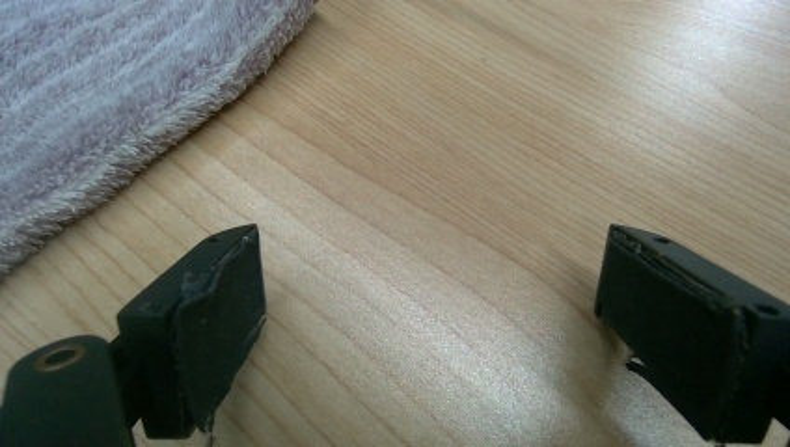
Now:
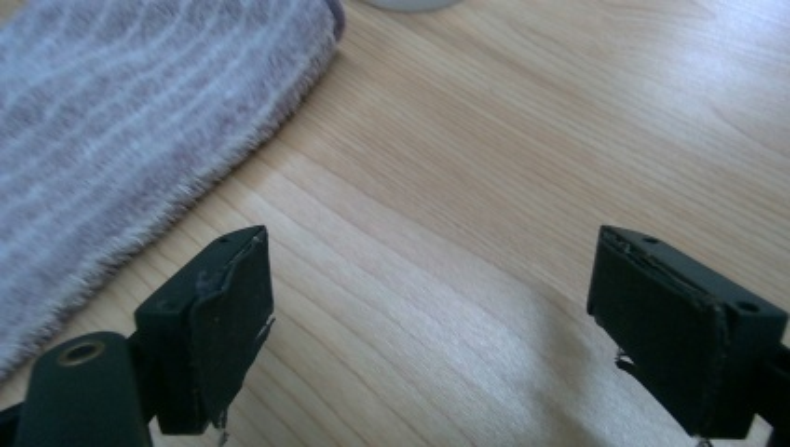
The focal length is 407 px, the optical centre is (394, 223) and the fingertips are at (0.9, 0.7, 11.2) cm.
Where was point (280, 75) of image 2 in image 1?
[249, 27]
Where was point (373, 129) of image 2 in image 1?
[353, 95]
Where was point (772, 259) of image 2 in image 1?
[787, 243]
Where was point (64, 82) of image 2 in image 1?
out of view
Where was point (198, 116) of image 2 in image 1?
[151, 69]
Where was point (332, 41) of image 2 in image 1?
out of view
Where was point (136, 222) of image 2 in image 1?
[68, 185]
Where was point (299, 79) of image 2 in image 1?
[270, 34]
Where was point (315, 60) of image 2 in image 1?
[290, 15]
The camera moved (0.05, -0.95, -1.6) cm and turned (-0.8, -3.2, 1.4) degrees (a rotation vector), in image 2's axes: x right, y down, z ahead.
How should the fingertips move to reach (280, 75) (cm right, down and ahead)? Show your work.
Same point in image 1: (249, 27)
Lens distortion: small
With the camera's turn undone = (249, 27) rotated by (0.8, 3.2, -1.4) degrees = (269, 27)
Shift in y = 27 - 75 = -48 px
Pixels from centre = 27 - 223 = -196 px
Depth = (focal length · move down - pixels from centre · move ahead) / shift = (407 · (-0.95) - (-196) · (-1.6)) / (-48) = (-386.65 - 313.6) / (-48) = -700.25 / (-48) = 14.6 cm
Right of the camera = (x - centre x) · depth / focal length = (280 - 394) · 14.6 / 407 = -4.1 cm
Down from the camera = (y - centre y) · depth / focal length = (75 - 223) · 14.6 / 407 = -5.3 cm
From the fingertips = (right, down, depth) - fingertips = (-4.1, -5.3, 14.6) - (0.9, 0.7, 11.2) = (-5.0, -6.0, 3.4) cm
Between the fingers? no
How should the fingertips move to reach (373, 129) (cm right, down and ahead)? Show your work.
Same point in image 1: (353, 95)
Lens distortion: small
With the camera's turn undone = (353, 95) rotated by (0.8, 3.2, -1.4) degrees = (373, 90)
Shift in y = 90 - 129 = -39 px
Pixels from centre = 90 - 223 = -133 px
Depth = (focal length · move down - pixels from centre · move ahead) / shift = (407 · (-0.95) - (-133) · (-1.6)) / (-39) = (-386.65 - 212.8) / (-39) = -599.45 / (-39) = 15.4 cm
Right of the camera = (x - centre x) · depth / focal length = (373 - 394) · 15.4 / 407 = -0.8 cm
Down from the camera = (y - centre y) · depth / focal length = (129 - 223) · 15.4 / 407 = -3.6 cm
From the fingertips = (right, down, depth) - fingertips = (-0.8, -3.6, 15.4) - (0.9, 0.7, 11.2) = (-1.7, -4.3, 4.2) cm
Between the fingers? no
